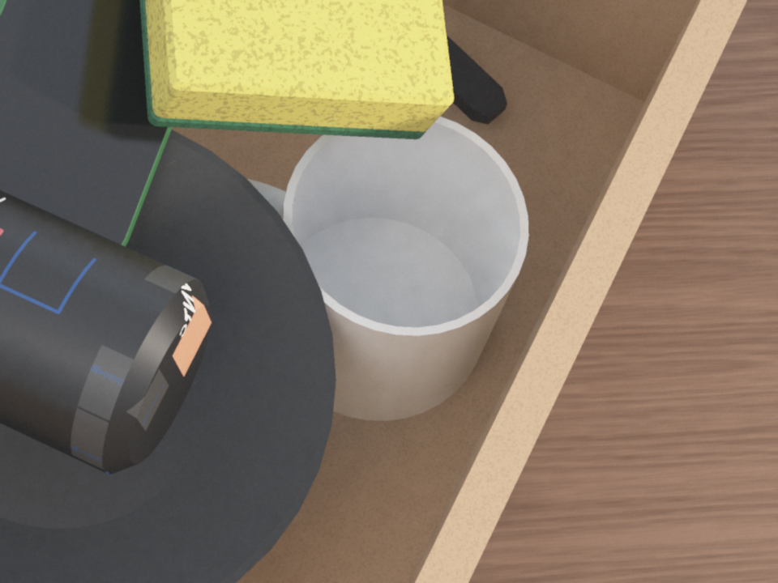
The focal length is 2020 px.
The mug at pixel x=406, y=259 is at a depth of eighty centimetres.
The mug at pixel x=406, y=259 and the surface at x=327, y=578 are thirteen centimetres apart.
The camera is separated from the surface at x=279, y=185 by eighty-one centimetres.
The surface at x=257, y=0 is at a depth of sixty-six centimetres.
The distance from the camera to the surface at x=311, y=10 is sixty-seven centimetres.
